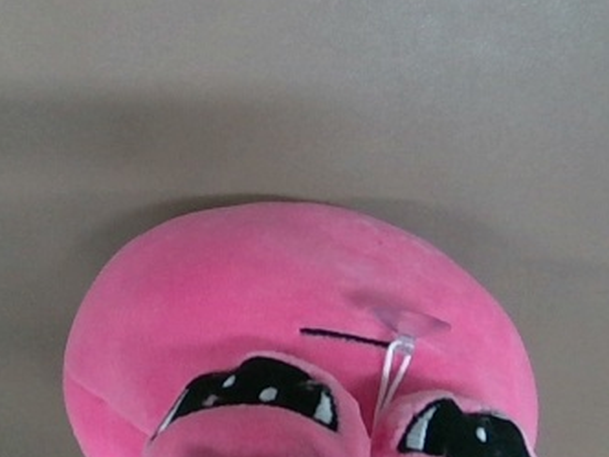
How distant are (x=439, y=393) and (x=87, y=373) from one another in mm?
122

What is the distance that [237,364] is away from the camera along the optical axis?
0.211 meters

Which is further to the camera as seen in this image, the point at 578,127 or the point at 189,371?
the point at 578,127

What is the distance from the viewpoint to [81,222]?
0.333 meters

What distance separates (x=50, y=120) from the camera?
12.68 inches

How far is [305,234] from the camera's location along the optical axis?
0.256m

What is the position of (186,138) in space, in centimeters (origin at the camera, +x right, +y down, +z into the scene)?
(-5.4, -4.1, 32.4)

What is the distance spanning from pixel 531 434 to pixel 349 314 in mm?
90

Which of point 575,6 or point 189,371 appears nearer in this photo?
point 189,371

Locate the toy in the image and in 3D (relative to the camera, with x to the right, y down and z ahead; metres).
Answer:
(305, 342), at (0.000, 0.035, 0.216)

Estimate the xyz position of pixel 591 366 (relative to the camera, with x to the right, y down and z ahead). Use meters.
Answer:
(0.142, 0.068, 0.352)

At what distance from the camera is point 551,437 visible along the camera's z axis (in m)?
0.361

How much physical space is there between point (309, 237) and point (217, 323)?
51mm

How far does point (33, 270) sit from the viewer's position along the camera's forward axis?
0.339 metres

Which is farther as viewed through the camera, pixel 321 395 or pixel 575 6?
pixel 575 6

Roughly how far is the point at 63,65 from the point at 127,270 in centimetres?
11.5

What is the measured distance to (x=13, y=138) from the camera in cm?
32.4

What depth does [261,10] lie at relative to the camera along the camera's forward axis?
12.27 inches
